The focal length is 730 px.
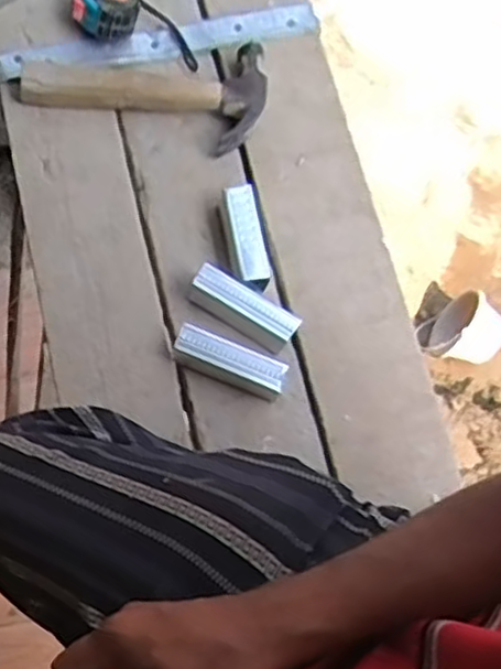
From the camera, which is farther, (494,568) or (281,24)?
(281,24)

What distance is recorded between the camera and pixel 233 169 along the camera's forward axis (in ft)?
2.627

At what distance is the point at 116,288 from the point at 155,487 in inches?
10.14

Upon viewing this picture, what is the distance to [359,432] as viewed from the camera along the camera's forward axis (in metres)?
0.698

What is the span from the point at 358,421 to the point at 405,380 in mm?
59

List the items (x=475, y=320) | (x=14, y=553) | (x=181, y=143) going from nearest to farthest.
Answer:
1. (x=14, y=553)
2. (x=181, y=143)
3. (x=475, y=320)

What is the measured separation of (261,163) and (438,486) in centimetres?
36.8

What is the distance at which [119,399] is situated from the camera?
677 mm

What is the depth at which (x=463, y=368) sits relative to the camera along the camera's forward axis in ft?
8.823

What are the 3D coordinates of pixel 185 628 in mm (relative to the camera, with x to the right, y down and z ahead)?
(-32, 155, 364)

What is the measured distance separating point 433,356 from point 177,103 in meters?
2.011

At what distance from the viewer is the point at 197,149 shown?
0.812 metres

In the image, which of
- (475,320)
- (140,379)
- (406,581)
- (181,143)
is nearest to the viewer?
(406,581)

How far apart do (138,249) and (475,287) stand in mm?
2248

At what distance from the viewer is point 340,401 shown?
0.708 m

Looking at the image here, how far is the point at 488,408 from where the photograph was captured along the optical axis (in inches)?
102.89

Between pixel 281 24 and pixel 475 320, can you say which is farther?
pixel 475 320

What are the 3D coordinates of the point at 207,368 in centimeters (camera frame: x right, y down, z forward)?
(-4.1, 3.4, 69.0)

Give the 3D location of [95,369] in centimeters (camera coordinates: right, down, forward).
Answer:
(-14.6, 3.4, 68.1)

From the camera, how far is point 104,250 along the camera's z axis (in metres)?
0.738

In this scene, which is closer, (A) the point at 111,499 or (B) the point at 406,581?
(B) the point at 406,581

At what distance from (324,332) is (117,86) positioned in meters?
0.329

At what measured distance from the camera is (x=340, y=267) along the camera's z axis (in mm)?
767
